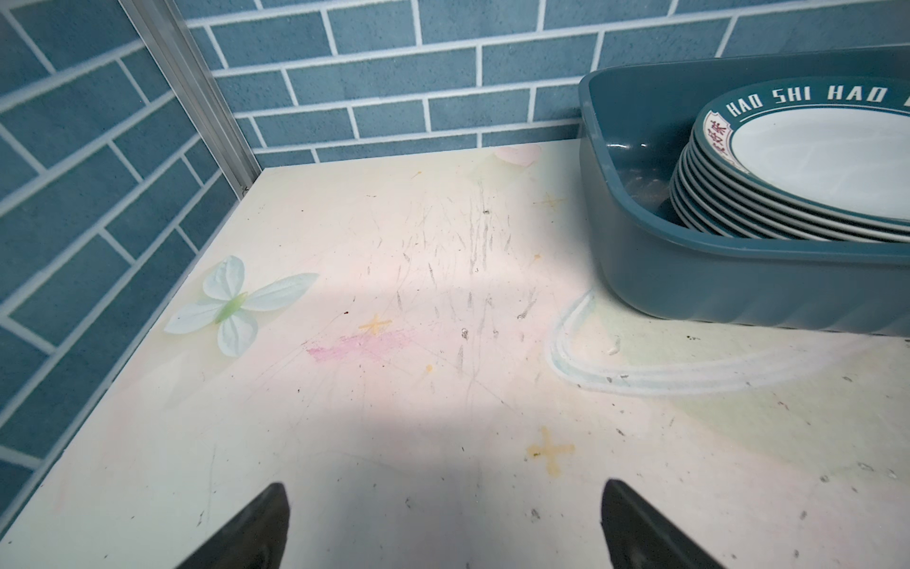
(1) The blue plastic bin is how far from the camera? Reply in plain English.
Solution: Seen from the camera, the blue plastic bin lies at a depth of 30.7 centimetres.
